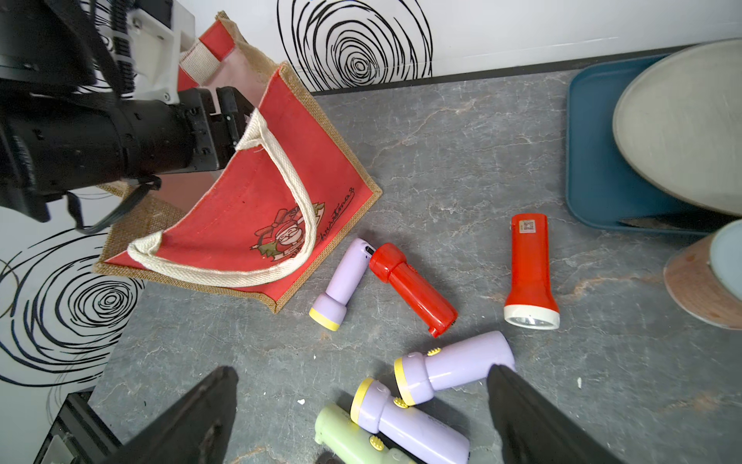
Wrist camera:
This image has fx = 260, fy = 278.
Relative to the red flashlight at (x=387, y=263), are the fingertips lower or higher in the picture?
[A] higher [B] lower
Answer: [B] lower
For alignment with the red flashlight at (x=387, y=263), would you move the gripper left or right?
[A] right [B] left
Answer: [A] right
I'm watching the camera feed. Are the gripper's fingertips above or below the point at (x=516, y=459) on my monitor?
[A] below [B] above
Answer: [B] above
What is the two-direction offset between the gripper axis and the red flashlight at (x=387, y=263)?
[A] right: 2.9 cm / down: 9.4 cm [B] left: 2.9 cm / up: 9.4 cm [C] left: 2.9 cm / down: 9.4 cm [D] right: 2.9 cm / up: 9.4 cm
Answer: [A] right: 2.9 cm / down: 9.4 cm
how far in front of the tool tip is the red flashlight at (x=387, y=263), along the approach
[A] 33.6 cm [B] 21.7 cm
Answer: [B] 21.7 cm
